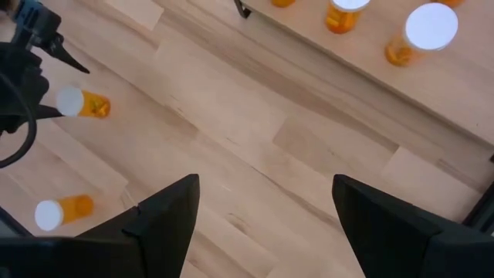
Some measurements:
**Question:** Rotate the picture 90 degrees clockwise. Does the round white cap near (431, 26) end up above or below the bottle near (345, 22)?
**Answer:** below

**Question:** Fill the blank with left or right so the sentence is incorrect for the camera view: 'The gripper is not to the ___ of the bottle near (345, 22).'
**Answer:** left

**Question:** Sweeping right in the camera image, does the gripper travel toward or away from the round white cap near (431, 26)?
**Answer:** toward

